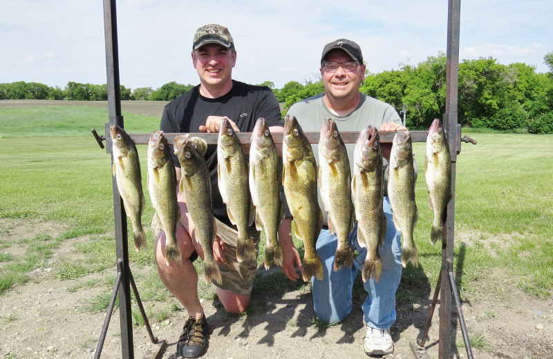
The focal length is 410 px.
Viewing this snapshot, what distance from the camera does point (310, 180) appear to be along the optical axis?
9.26 ft

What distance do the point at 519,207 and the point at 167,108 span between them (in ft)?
25.0

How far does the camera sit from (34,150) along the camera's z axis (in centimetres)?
3095

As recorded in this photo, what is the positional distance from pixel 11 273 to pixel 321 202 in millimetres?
4120

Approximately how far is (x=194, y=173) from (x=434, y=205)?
1.78m

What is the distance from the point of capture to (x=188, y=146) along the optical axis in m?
2.77

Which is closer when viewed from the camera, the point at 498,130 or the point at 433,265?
the point at 433,265

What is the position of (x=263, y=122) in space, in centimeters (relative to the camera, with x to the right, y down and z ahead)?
(-9, -37, 270)

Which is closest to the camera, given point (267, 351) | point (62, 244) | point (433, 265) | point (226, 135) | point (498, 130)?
point (226, 135)

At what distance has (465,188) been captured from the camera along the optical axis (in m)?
11.1

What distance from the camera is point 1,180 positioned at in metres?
13.8

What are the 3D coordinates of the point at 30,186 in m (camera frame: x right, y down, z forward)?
(-7.39, 0.20, 12.44)

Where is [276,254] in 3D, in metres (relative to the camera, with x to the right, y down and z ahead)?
(0.00, 0.54, 2.96)

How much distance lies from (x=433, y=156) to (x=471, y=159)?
19.5 metres

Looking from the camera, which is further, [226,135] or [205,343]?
[205,343]

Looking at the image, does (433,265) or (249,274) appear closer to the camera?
(249,274)

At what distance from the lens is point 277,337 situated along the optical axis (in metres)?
3.99

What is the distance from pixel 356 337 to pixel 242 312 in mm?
1212

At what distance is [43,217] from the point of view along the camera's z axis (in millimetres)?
8195

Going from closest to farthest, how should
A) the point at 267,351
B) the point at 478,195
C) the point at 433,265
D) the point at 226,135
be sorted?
the point at 226,135, the point at 267,351, the point at 433,265, the point at 478,195

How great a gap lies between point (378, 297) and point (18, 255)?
5.24 metres

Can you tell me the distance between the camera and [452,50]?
3031 millimetres

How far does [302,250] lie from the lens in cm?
590
